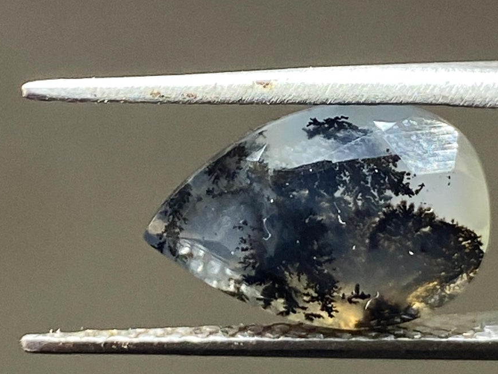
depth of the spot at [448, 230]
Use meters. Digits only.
0.059

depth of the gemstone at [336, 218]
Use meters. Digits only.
0.058

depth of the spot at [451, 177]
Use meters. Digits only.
0.058

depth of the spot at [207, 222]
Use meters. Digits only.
0.060

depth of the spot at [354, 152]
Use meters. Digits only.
0.058

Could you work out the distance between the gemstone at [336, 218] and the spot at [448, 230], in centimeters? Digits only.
0.4

